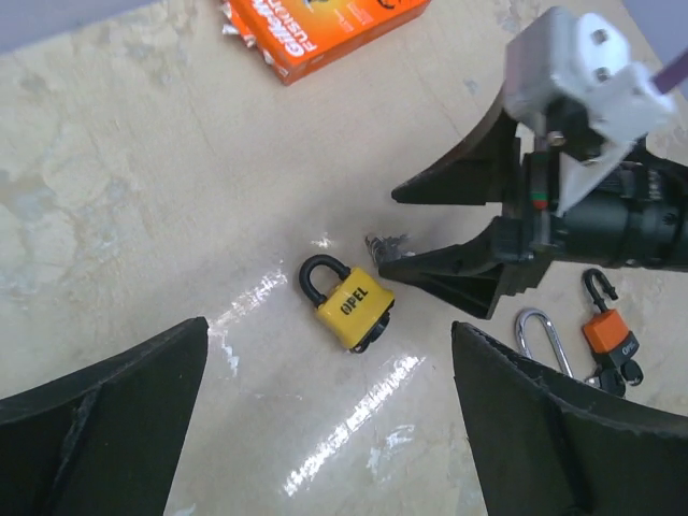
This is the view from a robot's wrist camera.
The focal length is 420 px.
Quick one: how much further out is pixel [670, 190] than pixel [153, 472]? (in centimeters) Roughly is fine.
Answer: 10 cm
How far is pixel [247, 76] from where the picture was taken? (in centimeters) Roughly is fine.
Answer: 32 cm
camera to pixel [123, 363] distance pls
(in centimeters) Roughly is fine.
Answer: 10 cm
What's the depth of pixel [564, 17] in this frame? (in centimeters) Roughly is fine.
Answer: 15 cm
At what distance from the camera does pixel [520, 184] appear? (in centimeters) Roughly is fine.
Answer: 21 cm
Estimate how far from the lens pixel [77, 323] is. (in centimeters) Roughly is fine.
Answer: 24 cm
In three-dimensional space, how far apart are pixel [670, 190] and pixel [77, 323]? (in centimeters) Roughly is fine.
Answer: 33 cm
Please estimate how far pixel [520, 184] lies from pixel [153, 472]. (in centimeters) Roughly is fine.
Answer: 19 cm
